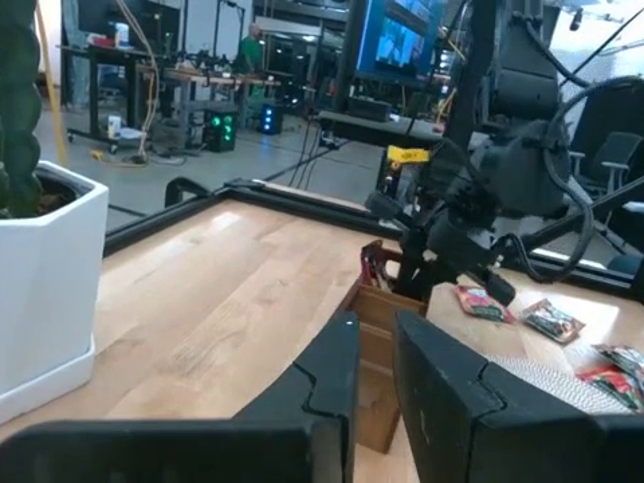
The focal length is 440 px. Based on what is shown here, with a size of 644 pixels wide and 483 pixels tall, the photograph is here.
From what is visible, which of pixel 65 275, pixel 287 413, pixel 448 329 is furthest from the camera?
pixel 448 329

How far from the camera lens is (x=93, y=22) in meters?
3.600

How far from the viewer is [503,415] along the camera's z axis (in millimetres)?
57

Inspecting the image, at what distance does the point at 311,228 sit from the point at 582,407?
46.0 centimetres

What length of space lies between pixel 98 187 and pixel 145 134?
3.864 metres

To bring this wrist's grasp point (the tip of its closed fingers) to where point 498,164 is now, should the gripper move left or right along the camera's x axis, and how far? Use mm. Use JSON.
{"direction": "right", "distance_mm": 133}

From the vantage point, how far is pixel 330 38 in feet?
13.337

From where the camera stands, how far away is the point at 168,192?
742 mm

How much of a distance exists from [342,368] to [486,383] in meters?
0.023

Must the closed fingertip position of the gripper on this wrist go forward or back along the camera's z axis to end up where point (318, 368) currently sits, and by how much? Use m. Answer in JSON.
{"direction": "back", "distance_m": 0.036}

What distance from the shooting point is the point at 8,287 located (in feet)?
0.831

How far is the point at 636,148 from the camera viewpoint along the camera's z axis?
12.744 feet

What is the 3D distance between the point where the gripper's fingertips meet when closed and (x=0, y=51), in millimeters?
270

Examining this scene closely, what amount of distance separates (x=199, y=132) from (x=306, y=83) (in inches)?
45.11

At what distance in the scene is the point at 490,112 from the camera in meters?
0.407

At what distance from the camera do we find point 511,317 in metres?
0.548

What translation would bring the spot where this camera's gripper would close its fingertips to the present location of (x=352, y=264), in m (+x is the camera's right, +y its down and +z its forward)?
(0.030, 0.013, 0.503)

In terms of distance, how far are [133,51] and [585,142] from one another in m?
4.392

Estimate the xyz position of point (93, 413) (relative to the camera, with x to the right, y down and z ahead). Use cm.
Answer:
(-15.7, 11.8, 29.8)

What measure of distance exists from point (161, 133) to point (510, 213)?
4.213 metres

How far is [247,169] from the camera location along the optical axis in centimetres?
397.9

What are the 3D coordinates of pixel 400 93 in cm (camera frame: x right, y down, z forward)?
(25.6, -48.3, 141.2)

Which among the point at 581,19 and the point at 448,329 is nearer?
the point at 448,329

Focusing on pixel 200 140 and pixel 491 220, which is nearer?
pixel 491 220

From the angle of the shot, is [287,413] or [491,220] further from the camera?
[491,220]

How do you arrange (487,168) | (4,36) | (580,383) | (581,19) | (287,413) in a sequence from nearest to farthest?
(287,413) < (4,36) < (487,168) < (580,383) < (581,19)

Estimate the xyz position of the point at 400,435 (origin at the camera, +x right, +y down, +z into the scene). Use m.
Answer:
(0.060, 0.148, 0.327)
